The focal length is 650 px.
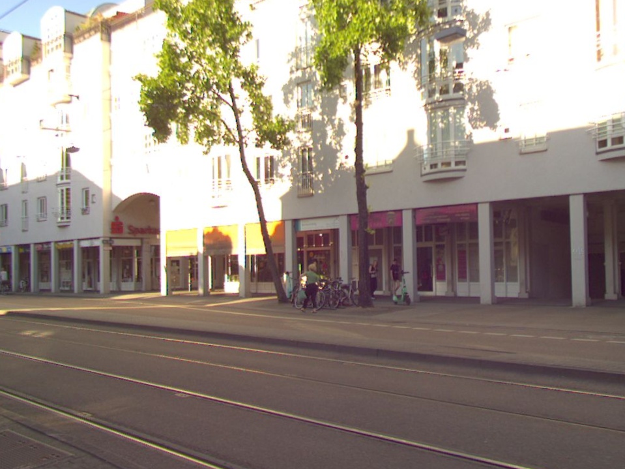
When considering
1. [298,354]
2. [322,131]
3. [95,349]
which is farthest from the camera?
[322,131]

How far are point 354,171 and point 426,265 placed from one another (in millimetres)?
10563

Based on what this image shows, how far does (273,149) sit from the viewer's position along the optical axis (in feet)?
81.9

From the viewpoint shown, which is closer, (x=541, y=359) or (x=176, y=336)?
(x=541, y=359)

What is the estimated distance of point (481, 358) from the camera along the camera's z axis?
10.0m

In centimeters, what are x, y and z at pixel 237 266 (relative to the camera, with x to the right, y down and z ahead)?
(-414, 172, 3658)

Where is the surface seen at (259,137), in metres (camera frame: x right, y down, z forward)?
(-2.44, -4.40, 30.78)

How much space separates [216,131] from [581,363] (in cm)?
2034

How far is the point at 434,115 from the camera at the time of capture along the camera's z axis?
23667 millimetres

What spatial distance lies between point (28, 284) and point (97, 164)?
20464 millimetres

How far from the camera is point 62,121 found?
46.6 metres

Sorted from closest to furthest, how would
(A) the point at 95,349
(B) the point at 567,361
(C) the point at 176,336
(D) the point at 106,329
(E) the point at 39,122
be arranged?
(B) the point at 567,361, (A) the point at 95,349, (C) the point at 176,336, (D) the point at 106,329, (E) the point at 39,122

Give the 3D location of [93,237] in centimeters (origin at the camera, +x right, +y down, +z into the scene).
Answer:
(-1364, 21, 4157)

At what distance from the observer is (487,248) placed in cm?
2217

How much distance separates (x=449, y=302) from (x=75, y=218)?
27237mm

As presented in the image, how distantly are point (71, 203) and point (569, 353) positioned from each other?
39.0 meters

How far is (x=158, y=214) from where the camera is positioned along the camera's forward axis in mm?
43302

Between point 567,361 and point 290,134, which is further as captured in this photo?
point 290,134

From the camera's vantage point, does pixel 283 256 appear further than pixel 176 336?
Yes

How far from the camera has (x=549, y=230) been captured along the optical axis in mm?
25582

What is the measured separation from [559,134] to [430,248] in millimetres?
8453

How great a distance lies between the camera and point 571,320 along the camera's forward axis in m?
17.3

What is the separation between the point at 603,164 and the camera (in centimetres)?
1945
